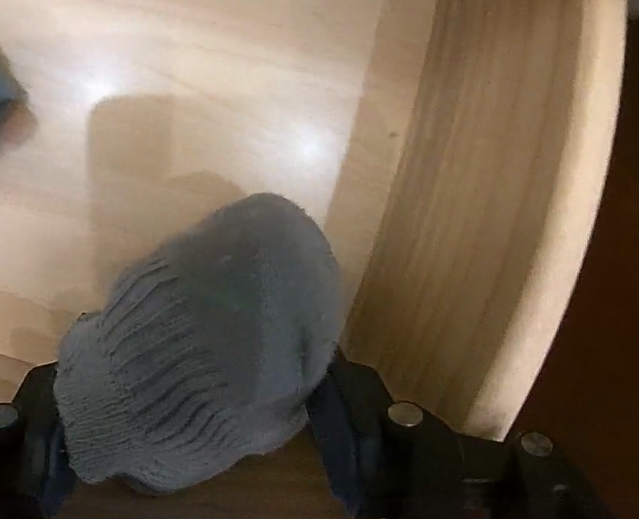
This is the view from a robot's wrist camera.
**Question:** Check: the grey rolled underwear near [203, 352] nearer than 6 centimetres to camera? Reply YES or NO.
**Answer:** NO

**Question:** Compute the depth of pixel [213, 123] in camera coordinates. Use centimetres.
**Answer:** about 11.5 centimetres

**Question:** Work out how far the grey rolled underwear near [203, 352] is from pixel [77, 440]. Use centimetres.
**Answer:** about 2.9 centimetres

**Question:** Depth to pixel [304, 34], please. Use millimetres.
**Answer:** about 116 millimetres

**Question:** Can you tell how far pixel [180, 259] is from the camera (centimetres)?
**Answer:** about 8.8 centimetres

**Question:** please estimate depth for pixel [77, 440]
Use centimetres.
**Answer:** about 7.1 centimetres

